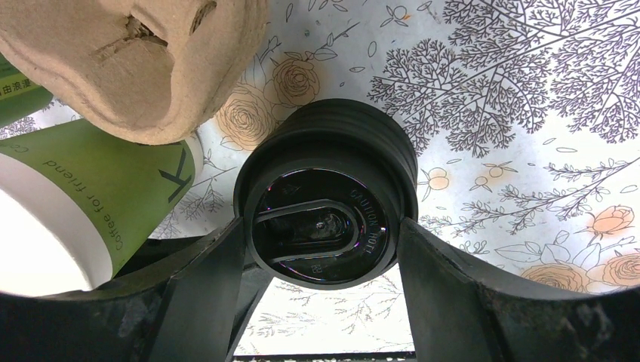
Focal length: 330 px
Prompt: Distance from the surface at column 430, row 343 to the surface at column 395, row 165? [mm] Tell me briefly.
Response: Around 67 mm.

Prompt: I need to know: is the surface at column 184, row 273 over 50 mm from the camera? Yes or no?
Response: Yes.

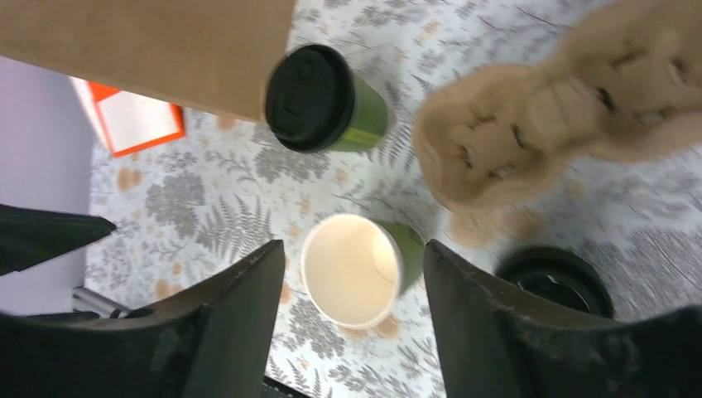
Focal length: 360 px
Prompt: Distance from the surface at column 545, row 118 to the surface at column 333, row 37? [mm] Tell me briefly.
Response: Around 267 mm.

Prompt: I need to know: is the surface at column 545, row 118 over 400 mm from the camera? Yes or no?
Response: No.

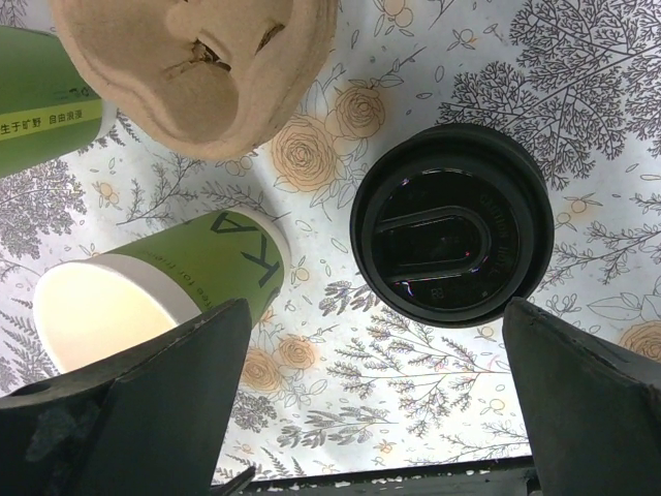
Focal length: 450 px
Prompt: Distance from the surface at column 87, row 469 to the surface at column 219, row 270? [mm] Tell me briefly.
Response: Around 148 mm.

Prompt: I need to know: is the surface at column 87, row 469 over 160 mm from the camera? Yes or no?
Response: No.

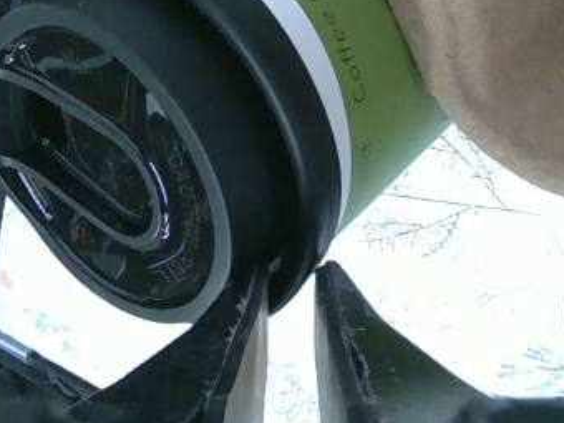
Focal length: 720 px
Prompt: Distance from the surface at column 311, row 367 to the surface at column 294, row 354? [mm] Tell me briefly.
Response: Around 10 mm.

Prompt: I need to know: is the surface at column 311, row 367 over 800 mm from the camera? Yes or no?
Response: No.

